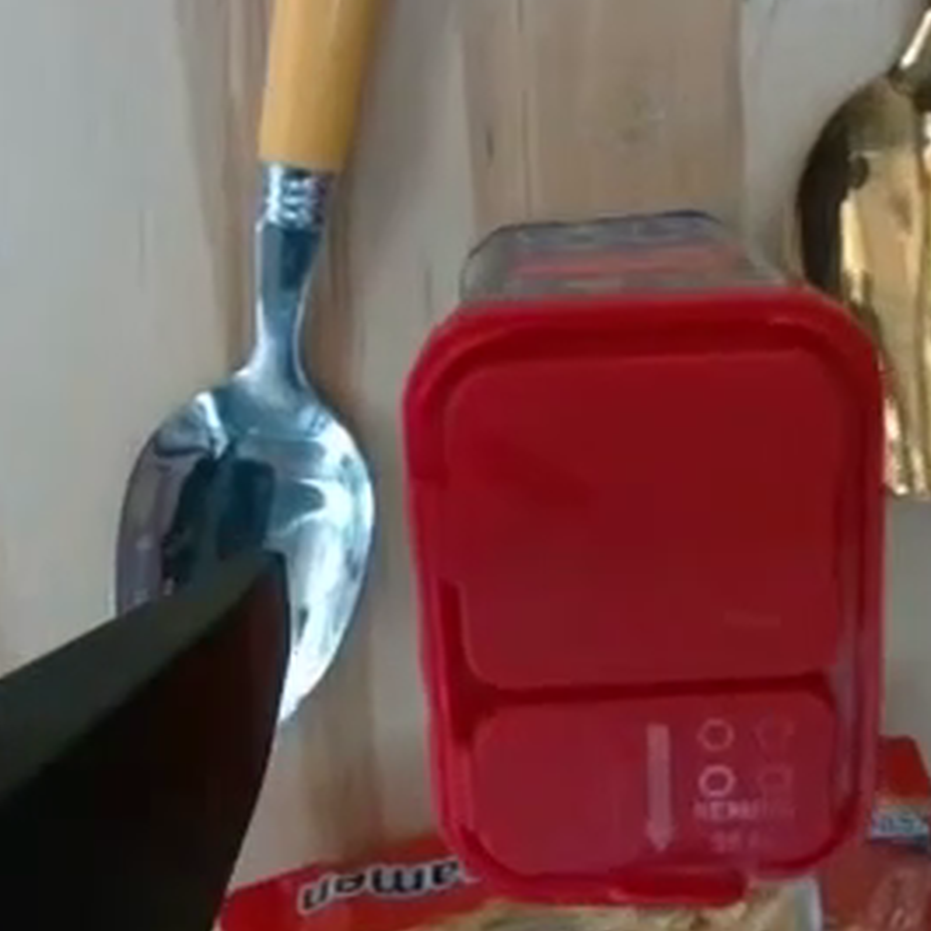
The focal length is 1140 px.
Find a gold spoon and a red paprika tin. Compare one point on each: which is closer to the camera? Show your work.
Gold spoon: at (918, 208), depth ~ 16.3 cm
Red paprika tin: at (649, 397), depth ~ 10.7 cm
Compare the depths: 10.7 < 16.3
Answer: red paprika tin
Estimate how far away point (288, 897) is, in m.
0.20
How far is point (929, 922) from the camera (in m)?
0.18
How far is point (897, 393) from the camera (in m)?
0.16
